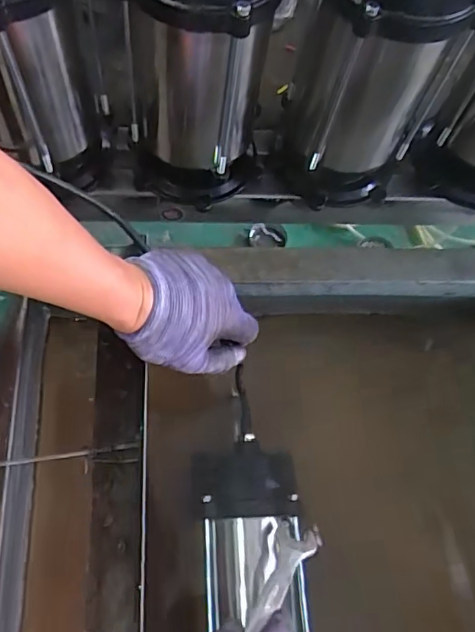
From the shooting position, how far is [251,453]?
594 mm

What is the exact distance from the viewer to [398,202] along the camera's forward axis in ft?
2.086

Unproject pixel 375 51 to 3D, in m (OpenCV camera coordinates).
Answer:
(0.112, -0.216, 0.434)

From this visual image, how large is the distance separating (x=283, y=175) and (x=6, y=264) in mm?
379

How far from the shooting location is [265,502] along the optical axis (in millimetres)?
570

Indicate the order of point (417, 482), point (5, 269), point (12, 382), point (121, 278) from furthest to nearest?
point (417, 482)
point (12, 382)
point (121, 278)
point (5, 269)

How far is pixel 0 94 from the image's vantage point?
452 mm

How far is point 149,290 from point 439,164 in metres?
0.376

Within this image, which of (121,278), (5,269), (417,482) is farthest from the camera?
(417,482)

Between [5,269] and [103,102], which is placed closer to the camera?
[5,269]

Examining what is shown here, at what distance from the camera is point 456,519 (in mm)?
587

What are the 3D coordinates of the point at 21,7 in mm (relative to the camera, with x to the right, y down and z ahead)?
(-157, -224, 371)

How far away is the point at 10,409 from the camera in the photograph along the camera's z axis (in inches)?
18.22

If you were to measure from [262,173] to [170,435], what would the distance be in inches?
13.50

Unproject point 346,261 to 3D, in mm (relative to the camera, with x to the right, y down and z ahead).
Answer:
(117, -60, 585)

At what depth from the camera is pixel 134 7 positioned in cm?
39.7

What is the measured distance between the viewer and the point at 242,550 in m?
0.549

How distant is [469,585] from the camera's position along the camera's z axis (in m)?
0.566

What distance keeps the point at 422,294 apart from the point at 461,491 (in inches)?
8.54

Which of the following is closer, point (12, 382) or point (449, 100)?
point (12, 382)

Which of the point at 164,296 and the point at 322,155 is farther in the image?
the point at 322,155

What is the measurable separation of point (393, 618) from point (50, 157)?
58.1cm

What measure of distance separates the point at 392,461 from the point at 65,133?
1.612 ft
